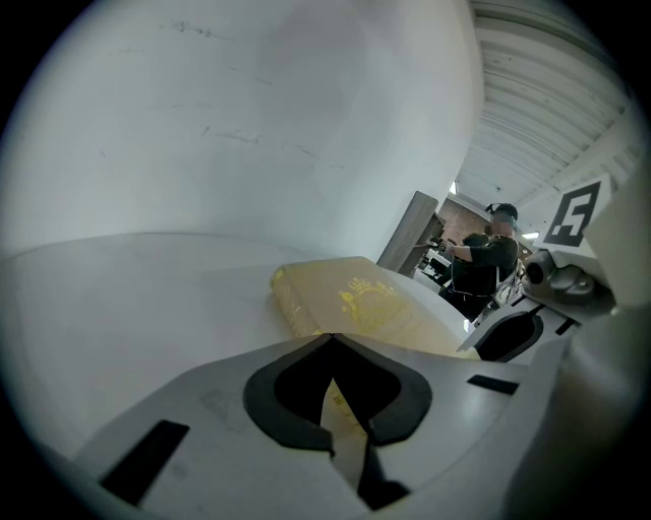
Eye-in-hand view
Question: Along the viewing direction, how far away is the point at (x=305, y=185)? Tell me briefly.
Answer: Roughly 31.7cm.

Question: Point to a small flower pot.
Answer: I don't see any small flower pot in this image.

Question: Looking at this photo, what's the depth of the point at (x=372, y=251)? Tell me briefly.
Answer: The point at (x=372, y=251) sits about 76.3cm away.

Question: Locate the book and estimate the distance from the camera (centimeters).
Answer: (x=356, y=300), 15.8cm

